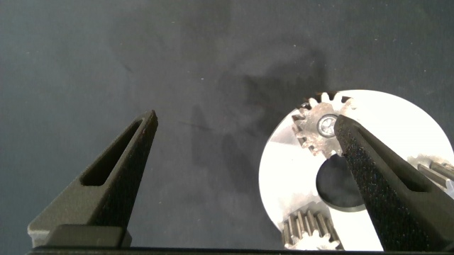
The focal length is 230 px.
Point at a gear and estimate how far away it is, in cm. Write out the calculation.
Location: (314, 121)
Endpoints: (311, 151), (328, 96)
Span in pixels = sqrt((328 - 311)^2 + (151 - 96)^2) = 58 px
Actual span ≈ 3.8 cm
Depth = focal length * actual span / span in pixels = 230 * 3.8 / 58 = 15.1 cm
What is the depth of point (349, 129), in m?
0.11
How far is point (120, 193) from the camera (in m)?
0.08
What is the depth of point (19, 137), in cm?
22.7
